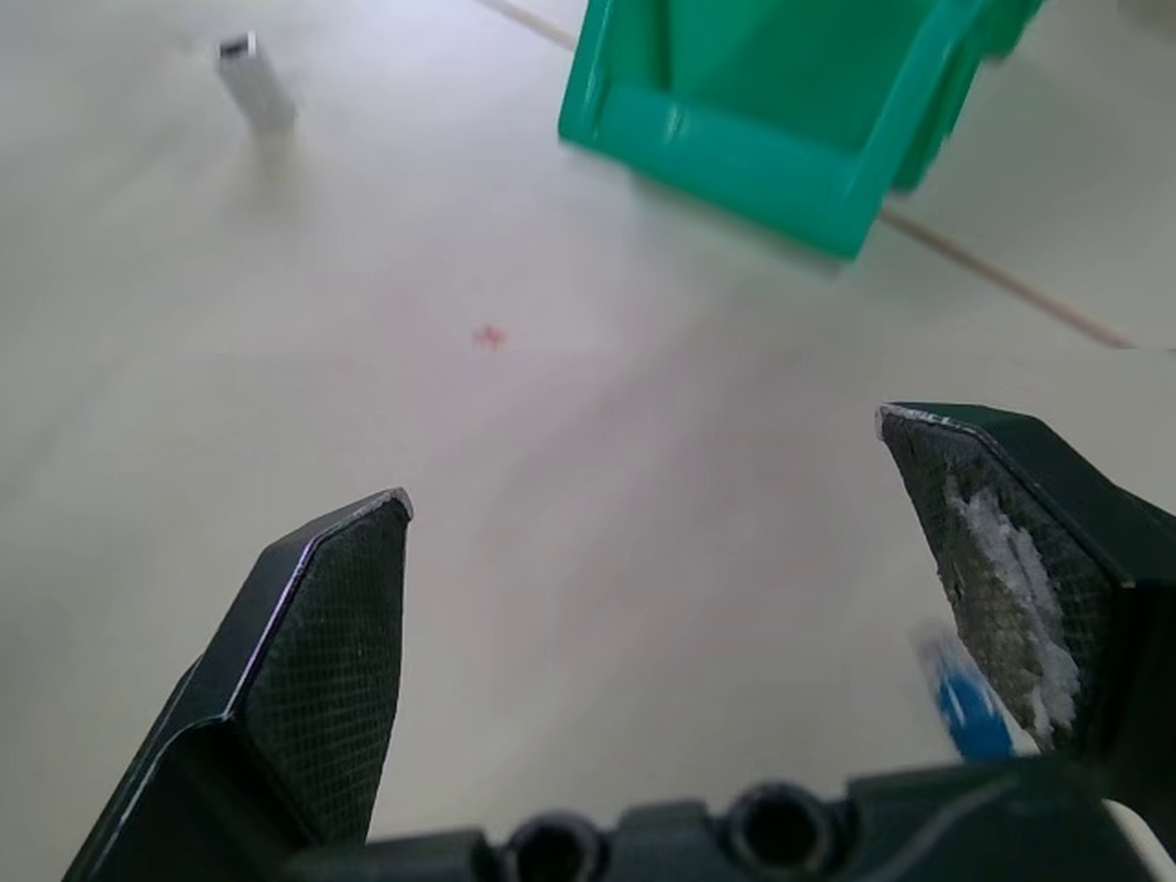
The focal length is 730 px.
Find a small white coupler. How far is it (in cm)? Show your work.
Position in the image: (254, 83)
Edge pixels: (228, 38), (280, 133)
Size in the image = sqrt((280 - 228)**2 + (133 - 38)**2) = 108 px
Physical size ~ 4.7 cm
Depth = focal length * physical size / size in the image = 730 * 4.7 / 108 = 31.8 cm
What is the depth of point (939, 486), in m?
0.086
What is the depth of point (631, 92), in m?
0.246
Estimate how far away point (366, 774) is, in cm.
7.7
